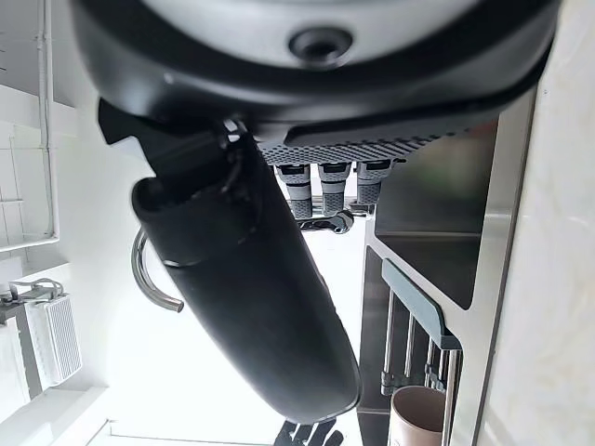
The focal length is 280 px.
[INFO] point (209, 308) z-depth: 7.0 centimetres
[INFO] farther object (point (312, 417) | point (245, 321)): point (312, 417)
[INFO] point (288, 308) camera distance: 7.0 centimetres
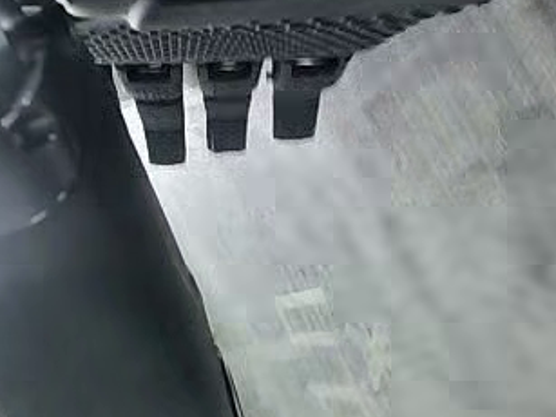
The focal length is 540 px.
[INFO] point (24, 385) z-depth: 6.1 centimetres
[INFO] point (212, 390) camera distance: 7.2 centimetres
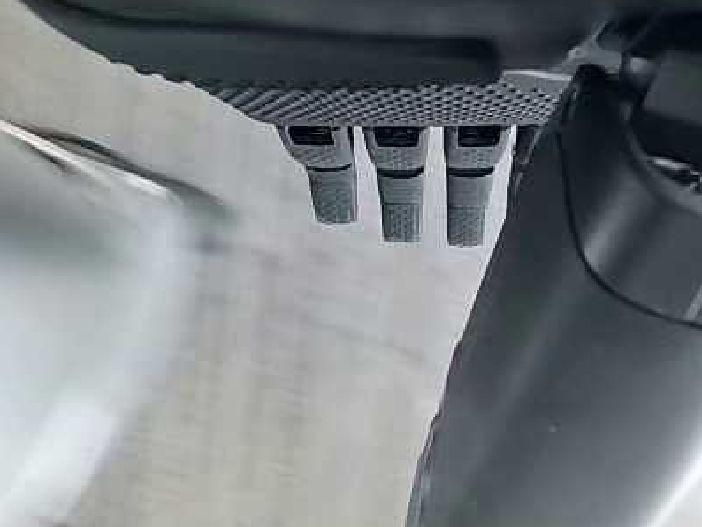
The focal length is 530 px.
[INFO] point (190, 361) z-depth: 63.8 centimetres
[INFO] point (462, 395) camera distance: 7.8 centimetres
